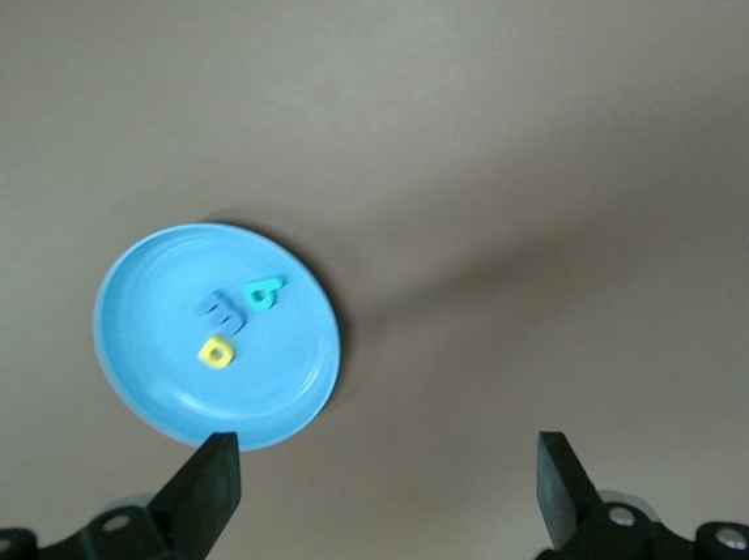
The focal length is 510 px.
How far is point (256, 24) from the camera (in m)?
0.36
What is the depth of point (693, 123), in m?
0.38
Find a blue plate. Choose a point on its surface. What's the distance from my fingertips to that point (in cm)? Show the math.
Where the fingertips would meet: at (390, 443), depth ≈ 16.4 cm
Blue plate: at (152, 324), depth ≈ 41.8 cm
Forward = object depth − fingertip depth = 41.8 − 16.4 = 25.4 cm
Right of the fingertips ≈ -21.4 cm
Down from the fingertips ≈ -0.2 cm
Straight-line distance = √(forward² + right² + down²) = √(25.4² + (-21.4)² + (-0.2)²) = 33.2 cm
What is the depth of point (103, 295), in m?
0.39
